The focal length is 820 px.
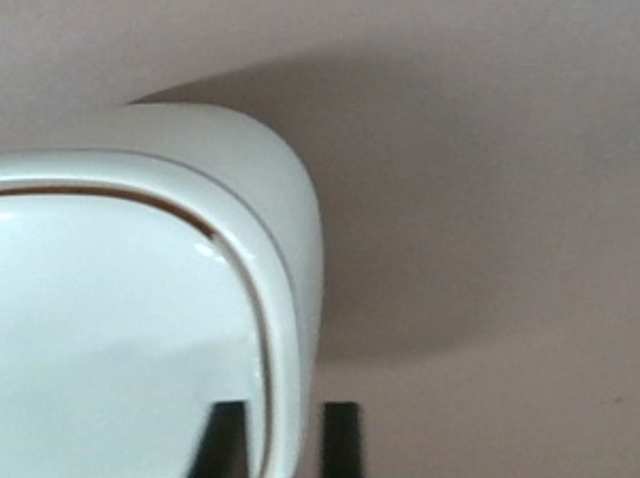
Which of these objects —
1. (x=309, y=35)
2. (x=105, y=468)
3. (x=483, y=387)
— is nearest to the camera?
(x=105, y=468)

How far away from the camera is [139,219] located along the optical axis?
0.216 m

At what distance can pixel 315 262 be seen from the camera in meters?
0.307

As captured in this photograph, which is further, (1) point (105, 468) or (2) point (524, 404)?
(2) point (524, 404)

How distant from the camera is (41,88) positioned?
1.139 ft

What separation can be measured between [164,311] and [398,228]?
14.9 centimetres

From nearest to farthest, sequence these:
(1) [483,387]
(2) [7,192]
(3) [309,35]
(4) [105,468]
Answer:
(2) [7,192], (4) [105,468], (3) [309,35], (1) [483,387]

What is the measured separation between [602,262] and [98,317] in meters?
0.217

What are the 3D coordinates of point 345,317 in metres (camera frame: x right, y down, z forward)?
(0.011, 0.034, 0.368)

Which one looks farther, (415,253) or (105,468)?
(415,253)

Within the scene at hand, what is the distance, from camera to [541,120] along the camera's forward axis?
1.085ft

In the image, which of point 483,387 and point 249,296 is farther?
point 483,387

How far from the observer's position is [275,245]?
0.777 ft

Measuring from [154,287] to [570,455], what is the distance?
23.8 cm

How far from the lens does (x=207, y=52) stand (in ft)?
1.099

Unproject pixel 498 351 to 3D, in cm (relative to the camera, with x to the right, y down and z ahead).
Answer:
(7.9, 4.9, 36.6)

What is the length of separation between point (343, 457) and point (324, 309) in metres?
0.237

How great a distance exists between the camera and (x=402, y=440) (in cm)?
38.5

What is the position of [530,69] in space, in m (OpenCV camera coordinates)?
(0.085, -0.069, 0.324)

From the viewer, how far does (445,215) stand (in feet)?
1.143

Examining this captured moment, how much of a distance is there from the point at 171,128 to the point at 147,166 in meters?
0.051

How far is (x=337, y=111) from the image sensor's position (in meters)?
0.338

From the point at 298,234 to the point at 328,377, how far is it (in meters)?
0.122
